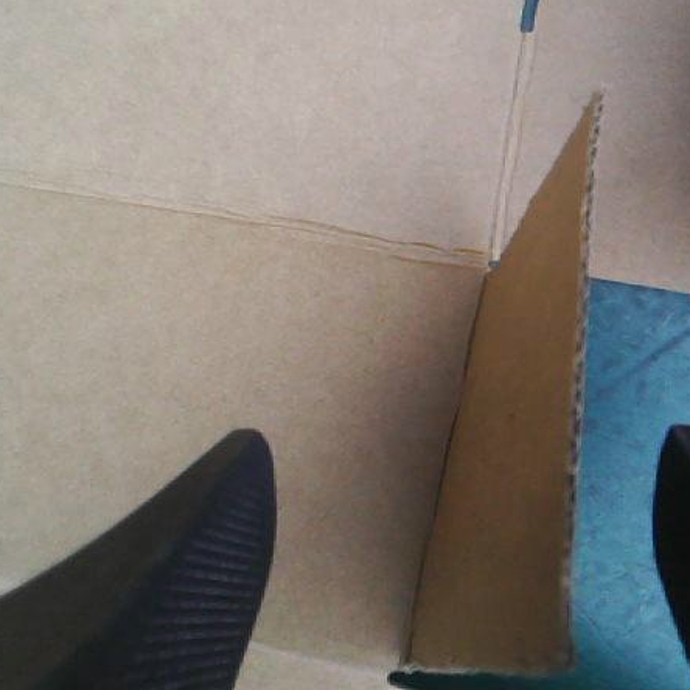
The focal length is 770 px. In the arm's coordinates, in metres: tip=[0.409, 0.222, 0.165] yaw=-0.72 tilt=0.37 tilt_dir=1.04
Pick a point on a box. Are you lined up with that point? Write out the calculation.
Box: at (244, 168)
Where the gripper would land: (474, 406)
Error right in the image ≈ -0.065 m
Error up in the image ≈ 0.062 m
Image right, in the arm's axes = (cos(yaw), sin(yaw)) = (cos(-0.72), sin(-0.72)) = (0.752, -0.659)
Image up, in the arm's axes = (-sin(yaw), cos(yaw)) = (0.659, 0.752)
Move = error right × image right + error up × image up = -0.065 × (0.752, -0.659) + 0.062 × (0.659, 0.752) = (-0.008, 0.089) m
New position = tip + move = (0.409, 0.222) + (-0.008, 0.089) = (0.401, 0.311) m
Distance to move = √((-0.008)² + 0.089²) = 0.089 m
Lined up (within 0.02 m)? 0.089 ≥ 0.02, so no
